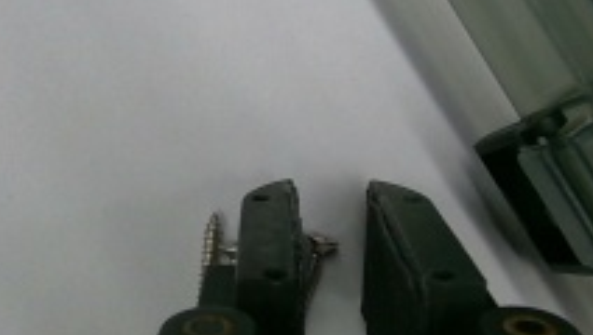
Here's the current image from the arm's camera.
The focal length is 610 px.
Prompt: Give me the range from the camera to the small metal screw near x=213, y=241. A rough figure will do.
Response: 4 inches

Prompt: Give me the range from the camera to the dark latch near x=586, y=202. A rough figure will do.
Response: 3 inches

Prompt: Give me the range from the camera to the spot at pixel x=267, y=219. A rough figure will do.
Response: 3 inches

Prompt: Give me the range from the camera to the spot at pixel x=160, y=121. A rough figure will do.
Response: 4 inches

Prompt: Give me the range from the camera to the spot at pixel x=12, y=177. A rough figure will do.
Response: 4 inches

Prompt: Give me the range from the camera to the spot at pixel x=524, y=15. A rough figure will do.
Response: 3 inches

